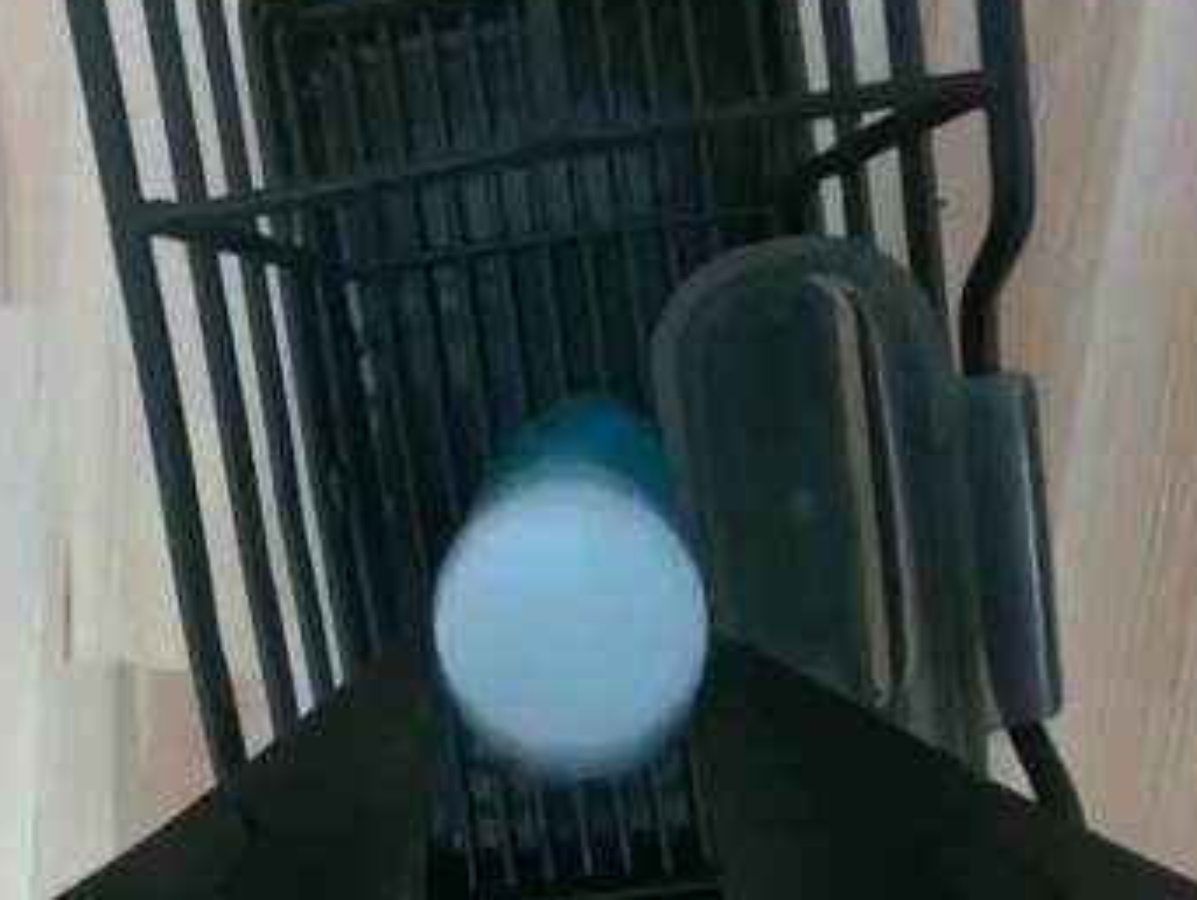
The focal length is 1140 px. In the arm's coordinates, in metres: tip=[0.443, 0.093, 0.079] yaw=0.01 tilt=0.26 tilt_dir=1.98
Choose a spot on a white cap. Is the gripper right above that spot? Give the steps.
White cap: pixel (572, 593)
Going straight down, the gripper lands at: (577, 678)
Gap right in the picture ≈ 0.000 m
Gap up in the picture ≈ 0.013 m
Picture right, in the arm's axes = (cos(yaw), sin(yaw)) = (cos(0.01), sin(0.01)) = (1.000, 0.010)
Picture up, in the arm's axes = (-sin(yaw), cos(yaw)) = (-0.010, 1.000)
Move = gap right × picture right + gap up × picture up = 0.000 × (1.000, 0.010) + 0.013 × (-0.010, 1.000) = (0.000, 0.013) m
Target = tip + move = (0.443, 0.093) + (0.000, 0.013) = (0.443, 0.106) m
Length of the move = √(0.000² + 0.013²) = 0.013 m
Lined up (within 0.02 m)? 0.013 < 0.02, so yes
